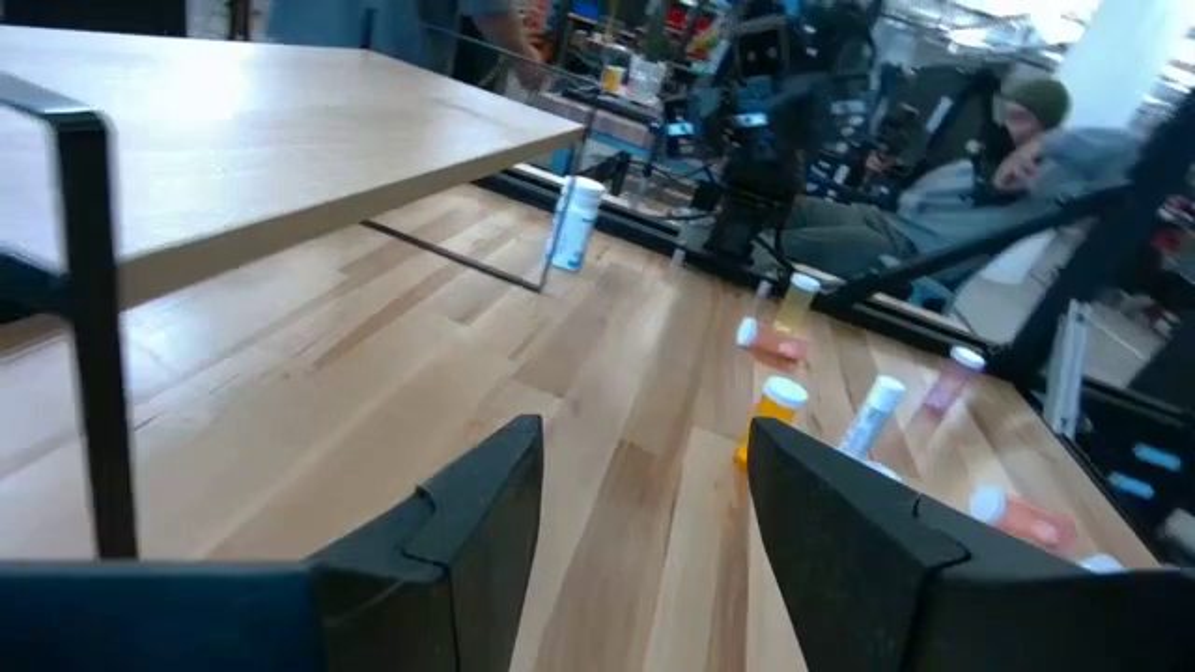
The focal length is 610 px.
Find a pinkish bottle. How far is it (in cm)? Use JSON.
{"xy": [964, 364], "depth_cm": 54.0}
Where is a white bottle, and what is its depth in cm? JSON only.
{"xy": [579, 204], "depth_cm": 57.9}
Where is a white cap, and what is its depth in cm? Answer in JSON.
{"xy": [787, 392], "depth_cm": 37.1}
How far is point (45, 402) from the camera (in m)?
0.275
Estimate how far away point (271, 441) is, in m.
0.296
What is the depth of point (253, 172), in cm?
19.5
